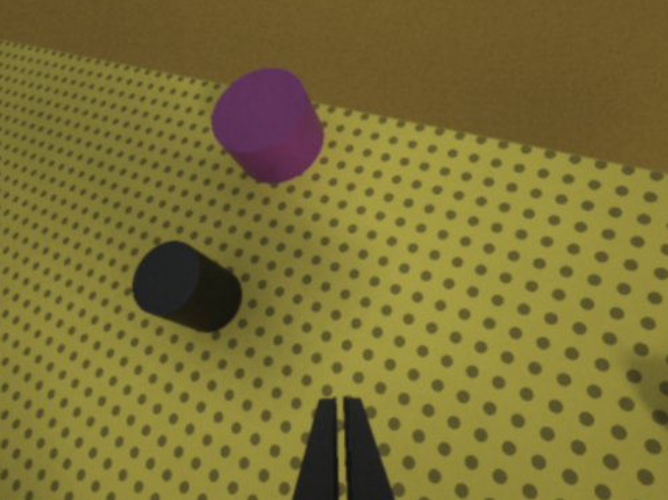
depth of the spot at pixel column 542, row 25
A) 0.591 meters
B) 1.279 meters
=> B
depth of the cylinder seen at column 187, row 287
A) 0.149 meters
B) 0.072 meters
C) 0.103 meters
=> A
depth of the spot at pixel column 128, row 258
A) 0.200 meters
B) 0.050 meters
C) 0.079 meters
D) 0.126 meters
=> A
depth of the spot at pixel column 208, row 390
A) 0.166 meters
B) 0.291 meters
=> A
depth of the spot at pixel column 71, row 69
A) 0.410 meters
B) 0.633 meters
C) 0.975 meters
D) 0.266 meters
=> D
